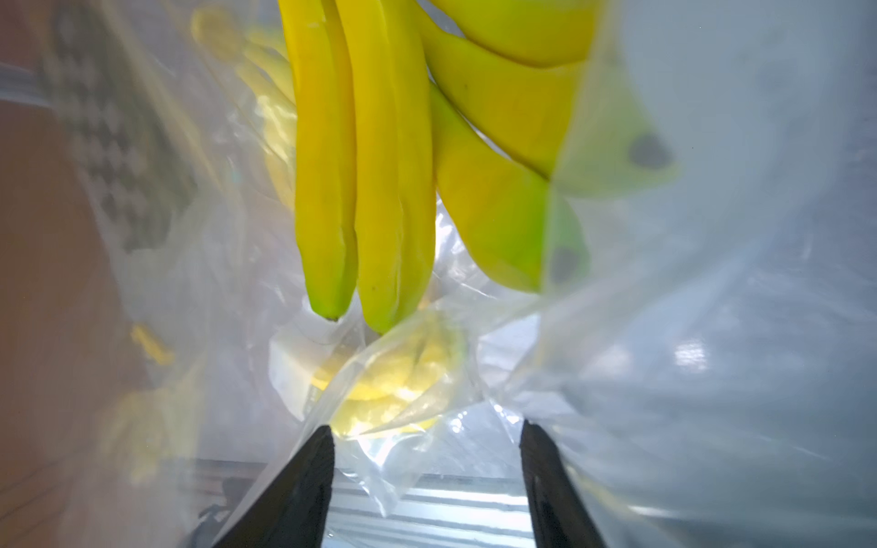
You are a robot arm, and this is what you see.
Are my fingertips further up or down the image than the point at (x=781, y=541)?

up

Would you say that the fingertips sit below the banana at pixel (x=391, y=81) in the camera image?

yes

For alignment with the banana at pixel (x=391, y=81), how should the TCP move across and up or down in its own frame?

left by 1.6 cm / up by 9.5 cm

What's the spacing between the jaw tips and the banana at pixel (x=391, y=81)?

12.2 cm

